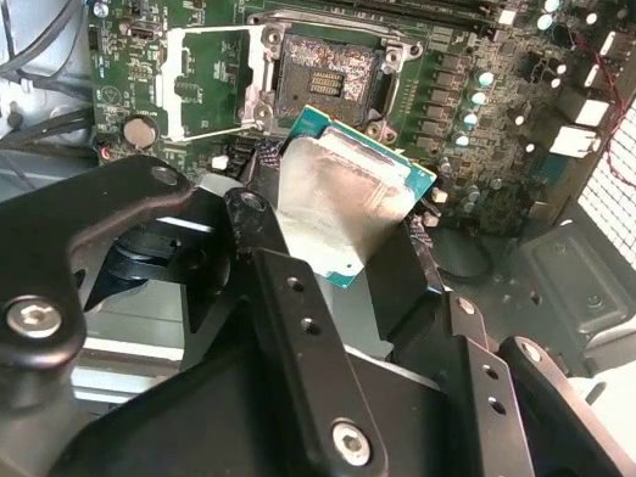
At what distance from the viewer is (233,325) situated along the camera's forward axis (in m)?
0.090

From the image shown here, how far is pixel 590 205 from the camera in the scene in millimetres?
291

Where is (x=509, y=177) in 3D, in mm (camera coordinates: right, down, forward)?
(131, -42, 334)

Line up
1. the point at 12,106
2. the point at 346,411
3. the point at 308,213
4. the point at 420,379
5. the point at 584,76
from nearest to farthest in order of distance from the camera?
the point at 346,411 → the point at 420,379 → the point at 308,213 → the point at 584,76 → the point at 12,106

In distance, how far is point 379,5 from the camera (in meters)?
0.268

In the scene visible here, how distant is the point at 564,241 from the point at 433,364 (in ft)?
0.735

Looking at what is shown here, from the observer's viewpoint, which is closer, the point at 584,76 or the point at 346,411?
the point at 346,411

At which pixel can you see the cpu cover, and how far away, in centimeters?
(200, 83), 29.3 centimeters

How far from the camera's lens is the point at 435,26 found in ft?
0.905

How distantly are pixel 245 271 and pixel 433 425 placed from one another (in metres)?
0.042

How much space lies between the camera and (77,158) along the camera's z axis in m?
0.336

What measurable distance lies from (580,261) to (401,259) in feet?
0.598

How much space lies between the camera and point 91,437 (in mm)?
55

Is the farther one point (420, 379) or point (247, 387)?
point (420, 379)

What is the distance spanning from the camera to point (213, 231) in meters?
0.106

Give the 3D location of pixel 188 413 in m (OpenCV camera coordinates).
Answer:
(-0.017, 0.023, 0.062)

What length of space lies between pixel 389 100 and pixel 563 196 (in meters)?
0.129

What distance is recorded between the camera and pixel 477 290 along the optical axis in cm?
31.0
